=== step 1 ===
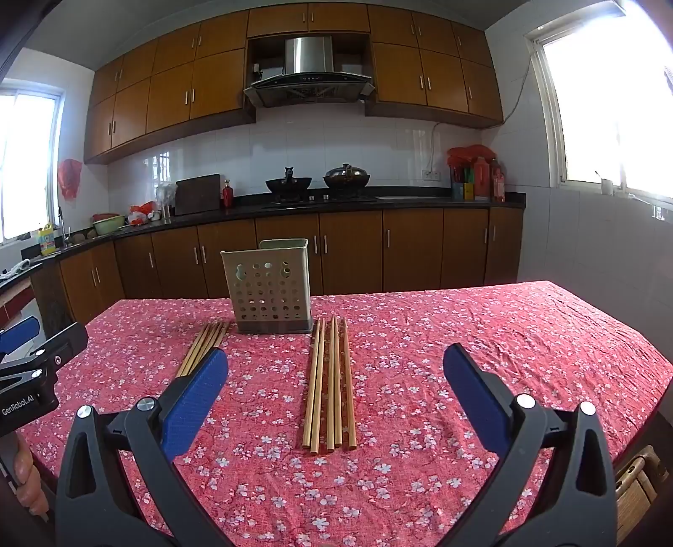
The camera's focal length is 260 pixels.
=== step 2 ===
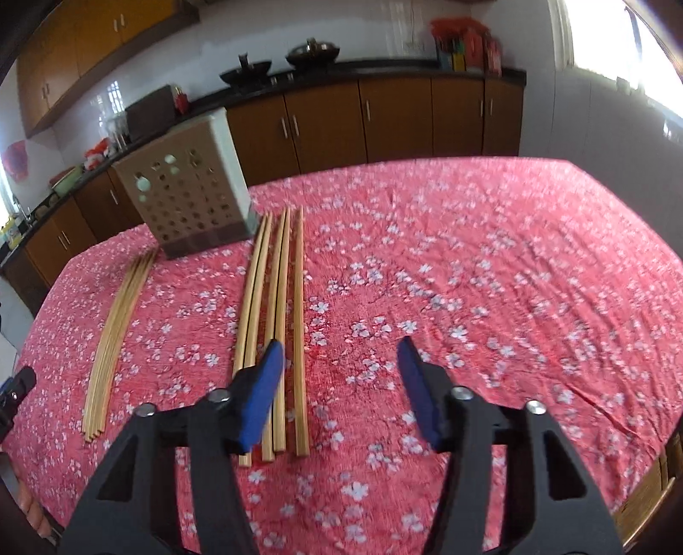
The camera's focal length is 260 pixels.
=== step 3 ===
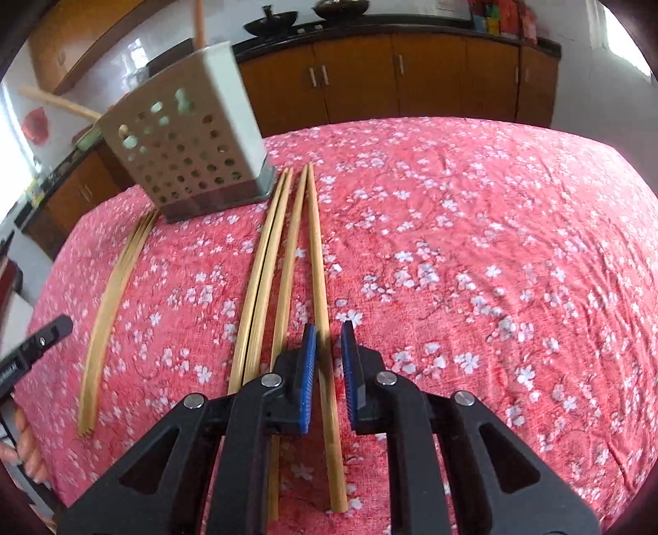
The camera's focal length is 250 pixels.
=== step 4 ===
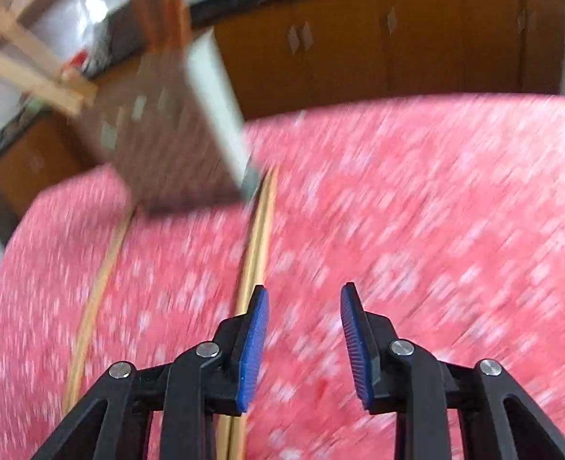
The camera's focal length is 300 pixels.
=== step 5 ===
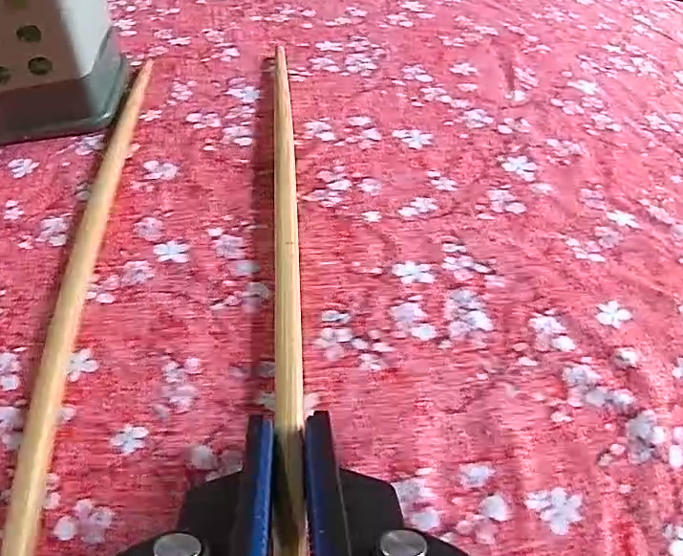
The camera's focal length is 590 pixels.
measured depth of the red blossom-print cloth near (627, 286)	16 cm
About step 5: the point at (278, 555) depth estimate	11 cm
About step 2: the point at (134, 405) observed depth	15 cm
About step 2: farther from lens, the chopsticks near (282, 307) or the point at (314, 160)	The point at (314, 160)
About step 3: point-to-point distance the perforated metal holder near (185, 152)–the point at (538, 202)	31 cm
